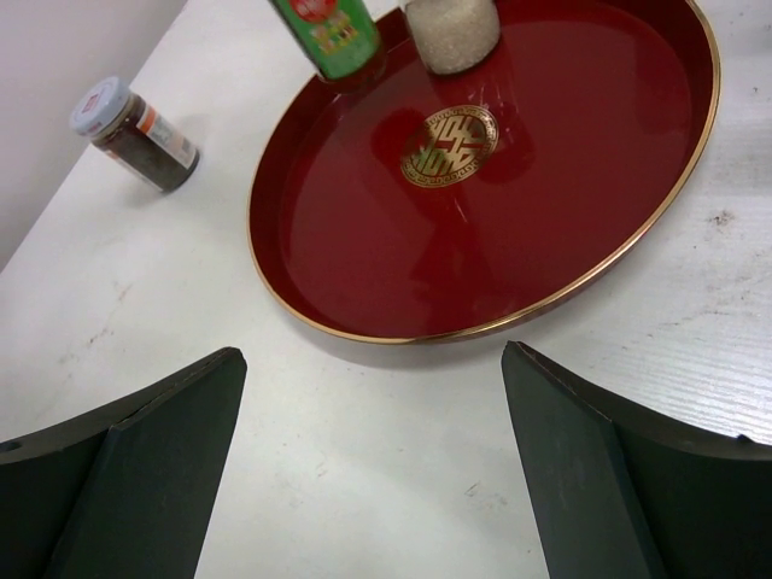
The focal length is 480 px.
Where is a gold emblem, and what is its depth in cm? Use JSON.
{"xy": [456, 139], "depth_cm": 31.8}
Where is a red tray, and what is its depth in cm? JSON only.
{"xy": [572, 138], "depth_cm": 27.5}
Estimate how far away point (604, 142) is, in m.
0.263
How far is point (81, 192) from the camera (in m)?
0.580
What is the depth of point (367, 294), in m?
0.292
